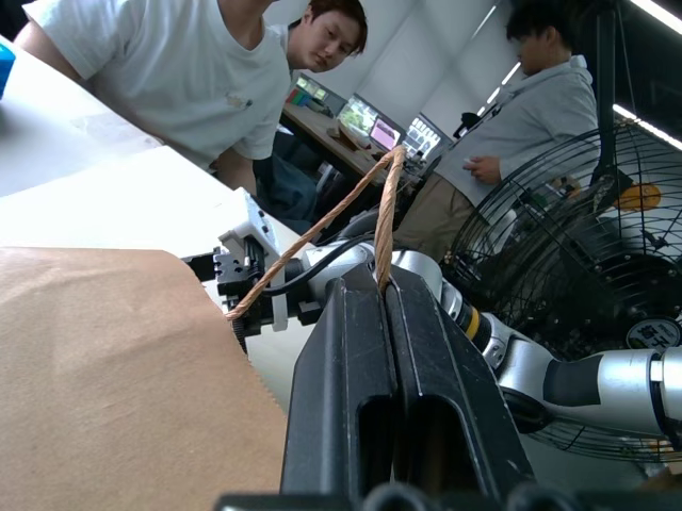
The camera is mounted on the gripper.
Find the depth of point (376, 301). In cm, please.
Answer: 7.5
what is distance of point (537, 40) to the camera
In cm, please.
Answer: 133.4
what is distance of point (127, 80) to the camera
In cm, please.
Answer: 73.2
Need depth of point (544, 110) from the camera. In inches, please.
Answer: 51.1
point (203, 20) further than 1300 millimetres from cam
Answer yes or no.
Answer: no
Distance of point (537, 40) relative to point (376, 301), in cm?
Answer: 157.4
